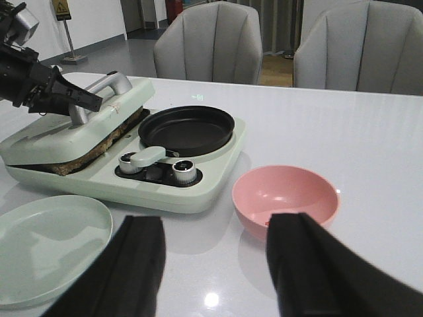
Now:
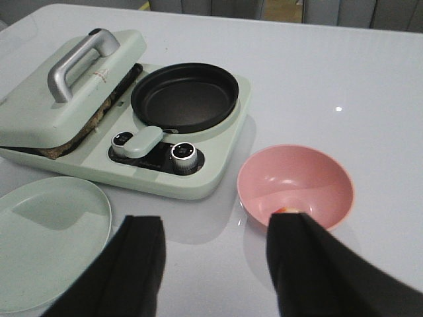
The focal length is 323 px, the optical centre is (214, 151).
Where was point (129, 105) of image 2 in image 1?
[136, 137]
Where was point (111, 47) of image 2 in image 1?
[125, 87]
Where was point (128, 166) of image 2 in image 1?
[132, 180]
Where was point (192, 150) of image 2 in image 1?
[191, 165]
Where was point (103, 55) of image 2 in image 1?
[117, 93]
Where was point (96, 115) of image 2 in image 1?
[106, 142]
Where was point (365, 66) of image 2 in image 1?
[348, 117]
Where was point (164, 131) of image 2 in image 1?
[166, 154]
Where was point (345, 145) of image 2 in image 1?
[332, 175]
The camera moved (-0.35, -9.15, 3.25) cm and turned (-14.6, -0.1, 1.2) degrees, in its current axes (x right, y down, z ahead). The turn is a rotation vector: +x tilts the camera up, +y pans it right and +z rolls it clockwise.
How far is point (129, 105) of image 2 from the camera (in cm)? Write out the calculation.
Match in image 1: (136, 137)
Lens distortion: small
Without the rotation = (136, 137) rotated by (14.6, 0.1, -1.2) degrees = (132, 54)
Shift in y = 54 − 105 = -51 px
Pixels from centre = 54 − 151 = -97 px
Depth = (focal length × move down − pixels from centre × move ahead) ÷ shift = (323 × (-9.15) − (-97) × 3.25) ÷ (-51) = (-2955.45 − (-315.25)) ÷ (-51) = -2640.2 ÷ (-51) = 51.8 cm
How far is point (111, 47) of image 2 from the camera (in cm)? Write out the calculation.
Match in image 1: (125, 87)
Lens distortion: small
Without the rotation = (125, 87) rotated by (14.6, 0.1, -1.2) degrees = (115, -3)
Shift in y = -3 − 47 = -50 px
Pixels from centre = -3 − 151 = -154 px
Depth = (focal length × move down − pixels from centre × move ahead) ÷ shift = (323 × (-9.15) − (-154) × 3.25) ÷ (-50) = (-2955.45 − (-500.5)) ÷ (-50) = -2454.95 ÷ (-50) = 49.1 cm
